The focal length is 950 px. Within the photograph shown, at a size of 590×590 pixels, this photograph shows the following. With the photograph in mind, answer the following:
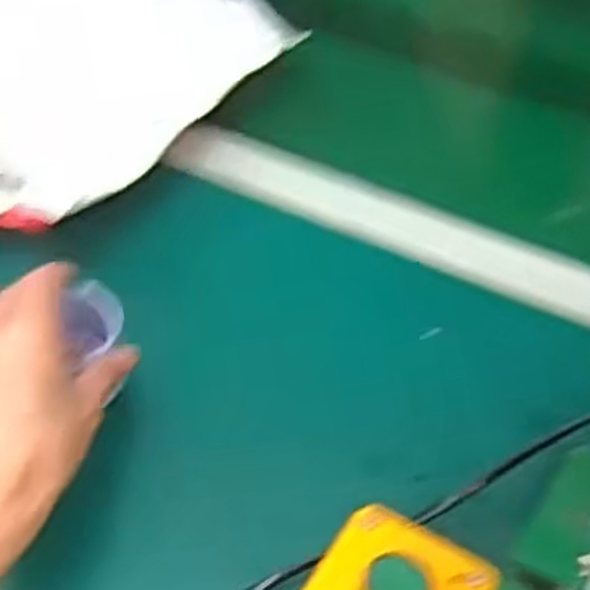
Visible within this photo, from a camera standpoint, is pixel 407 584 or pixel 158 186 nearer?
pixel 407 584

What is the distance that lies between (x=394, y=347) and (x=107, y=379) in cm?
17.4

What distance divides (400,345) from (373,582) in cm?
18.8

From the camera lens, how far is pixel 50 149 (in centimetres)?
66.0

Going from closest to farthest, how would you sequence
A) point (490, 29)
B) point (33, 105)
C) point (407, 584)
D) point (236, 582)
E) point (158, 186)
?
point (407, 584) → point (236, 582) → point (158, 186) → point (33, 105) → point (490, 29)

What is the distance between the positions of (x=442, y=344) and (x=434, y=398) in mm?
37

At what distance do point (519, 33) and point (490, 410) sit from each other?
1.422 ft

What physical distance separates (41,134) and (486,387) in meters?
0.36

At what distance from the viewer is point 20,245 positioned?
0.60 meters

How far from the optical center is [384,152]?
0.81 metres

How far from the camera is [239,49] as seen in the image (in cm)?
71.3

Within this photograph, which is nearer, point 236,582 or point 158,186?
point 236,582

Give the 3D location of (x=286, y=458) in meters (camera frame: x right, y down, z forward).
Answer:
(-0.005, 0.092, 0.527)

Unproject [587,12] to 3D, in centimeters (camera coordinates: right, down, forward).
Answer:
(24.1, -23.3, 84.8)

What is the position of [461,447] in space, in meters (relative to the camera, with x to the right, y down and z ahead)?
(0.089, 0.082, 0.514)

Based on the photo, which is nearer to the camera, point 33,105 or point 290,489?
point 290,489

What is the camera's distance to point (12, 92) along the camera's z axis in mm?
708

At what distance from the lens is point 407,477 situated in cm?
50.8

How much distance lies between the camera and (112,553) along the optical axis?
19.19 inches

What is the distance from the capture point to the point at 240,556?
0.49 metres

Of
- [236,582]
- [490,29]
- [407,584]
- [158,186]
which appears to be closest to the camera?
[407,584]

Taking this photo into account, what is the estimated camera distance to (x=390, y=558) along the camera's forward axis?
0.41 m
